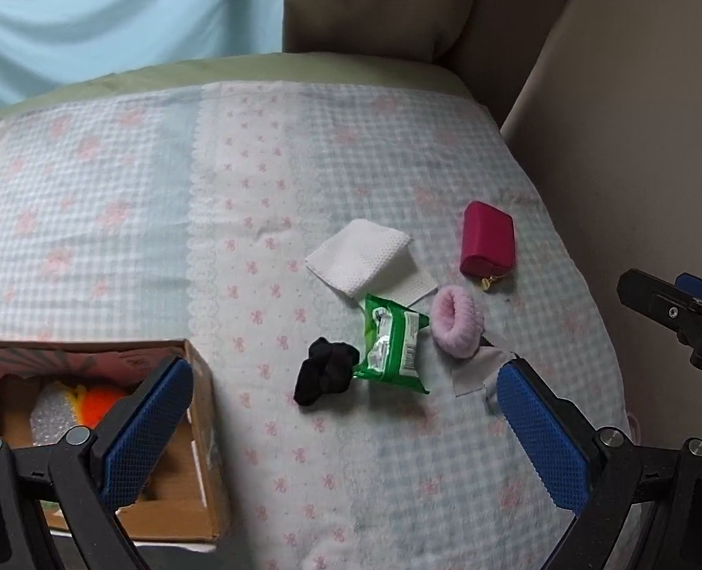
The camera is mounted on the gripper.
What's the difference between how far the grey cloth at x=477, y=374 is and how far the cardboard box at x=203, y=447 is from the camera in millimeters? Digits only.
151
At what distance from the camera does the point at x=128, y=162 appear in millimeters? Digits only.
495
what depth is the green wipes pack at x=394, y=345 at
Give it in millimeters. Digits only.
378
